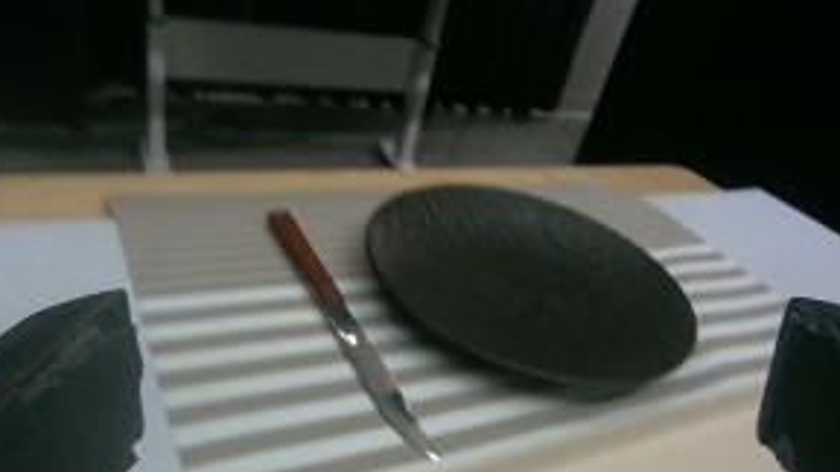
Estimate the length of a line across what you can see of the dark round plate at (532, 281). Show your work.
Actual size ≈ 20.3 cm
Edge pixels: (369, 227), (695, 345)
Apparent size = sqrt((695 - 369)^2 + (345 - 227)^2) = 347 px
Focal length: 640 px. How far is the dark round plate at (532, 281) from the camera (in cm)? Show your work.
Distance = focal length * actual size / apparent size = 640 * 20.3 / 347 = 37.4 cm
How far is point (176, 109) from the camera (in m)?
2.040
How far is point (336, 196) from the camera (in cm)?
48.2
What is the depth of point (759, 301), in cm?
47.0
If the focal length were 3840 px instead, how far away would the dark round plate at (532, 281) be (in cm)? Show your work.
Distance = focal length * actual size / apparent size = 3840 * 20.3 / 347 = 224.6 cm
